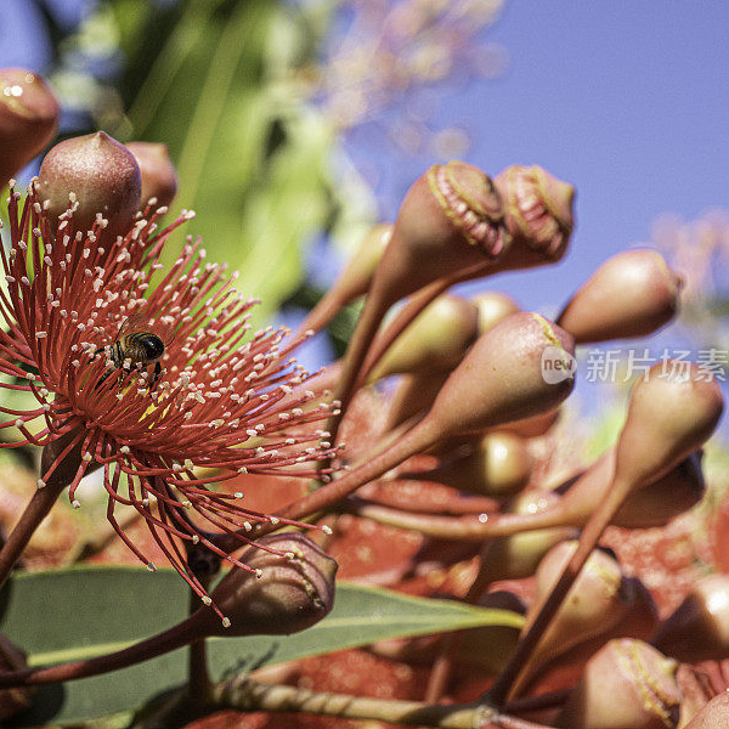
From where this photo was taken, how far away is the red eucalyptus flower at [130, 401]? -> About 14.2 centimetres.
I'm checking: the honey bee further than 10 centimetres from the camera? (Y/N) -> Y.
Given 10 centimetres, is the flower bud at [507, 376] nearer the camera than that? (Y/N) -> N.
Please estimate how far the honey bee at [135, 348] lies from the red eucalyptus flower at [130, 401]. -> About 0.5 centimetres.
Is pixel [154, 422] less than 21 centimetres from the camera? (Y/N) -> Y.
